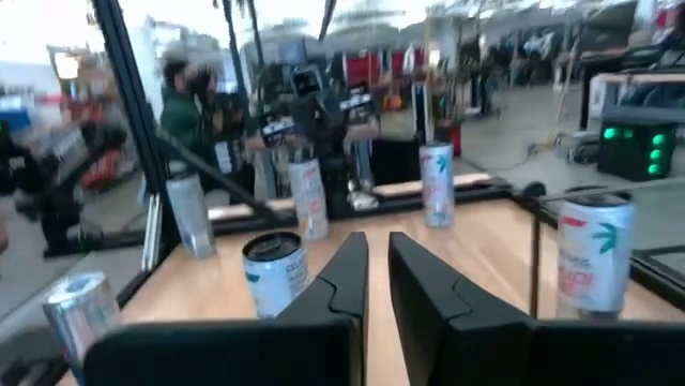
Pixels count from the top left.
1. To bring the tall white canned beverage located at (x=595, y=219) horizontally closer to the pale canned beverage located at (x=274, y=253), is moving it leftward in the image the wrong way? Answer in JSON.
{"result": "no"}
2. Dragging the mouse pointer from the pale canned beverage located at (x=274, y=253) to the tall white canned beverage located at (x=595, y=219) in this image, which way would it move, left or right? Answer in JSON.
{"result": "right"}
